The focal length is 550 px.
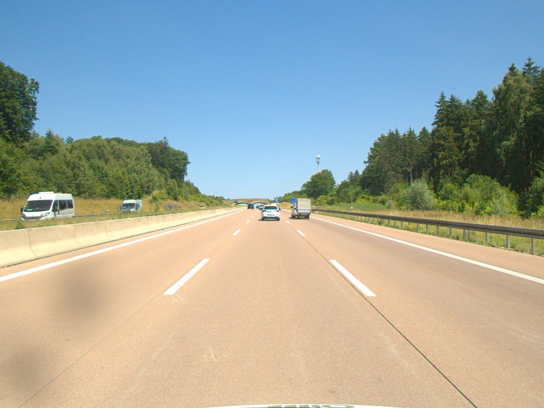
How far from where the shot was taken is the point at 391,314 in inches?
303

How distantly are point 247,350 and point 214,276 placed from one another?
5.99 meters

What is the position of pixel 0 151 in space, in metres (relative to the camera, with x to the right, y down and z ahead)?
(-36.90, -6.76, 75.35)

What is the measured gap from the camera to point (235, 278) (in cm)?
1136

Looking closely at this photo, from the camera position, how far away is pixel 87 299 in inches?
346

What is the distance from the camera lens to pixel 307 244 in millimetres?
20965

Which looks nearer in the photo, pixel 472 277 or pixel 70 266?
pixel 472 277

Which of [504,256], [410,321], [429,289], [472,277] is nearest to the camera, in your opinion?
[410,321]

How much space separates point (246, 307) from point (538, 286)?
579cm

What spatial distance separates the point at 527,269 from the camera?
514 inches

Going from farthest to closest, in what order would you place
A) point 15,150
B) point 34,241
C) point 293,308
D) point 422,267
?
point 15,150
point 34,241
point 422,267
point 293,308

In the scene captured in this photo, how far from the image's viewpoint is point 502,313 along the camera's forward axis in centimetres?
771

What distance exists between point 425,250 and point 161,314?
1259 centimetres

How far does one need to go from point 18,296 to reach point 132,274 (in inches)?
121

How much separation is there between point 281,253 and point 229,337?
10.8m

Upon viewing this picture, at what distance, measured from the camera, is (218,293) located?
9420 mm

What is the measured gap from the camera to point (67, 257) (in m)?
15.8

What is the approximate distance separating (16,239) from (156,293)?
6.68 metres

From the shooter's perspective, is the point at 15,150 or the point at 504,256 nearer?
the point at 504,256

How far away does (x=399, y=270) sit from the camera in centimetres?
1267

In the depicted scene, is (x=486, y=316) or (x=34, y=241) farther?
(x=34, y=241)

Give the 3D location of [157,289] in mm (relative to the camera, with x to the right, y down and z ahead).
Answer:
(-2053, 1464, 9910)

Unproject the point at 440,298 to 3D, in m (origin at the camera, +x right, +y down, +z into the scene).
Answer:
(2.76, 1.47, 8.93)
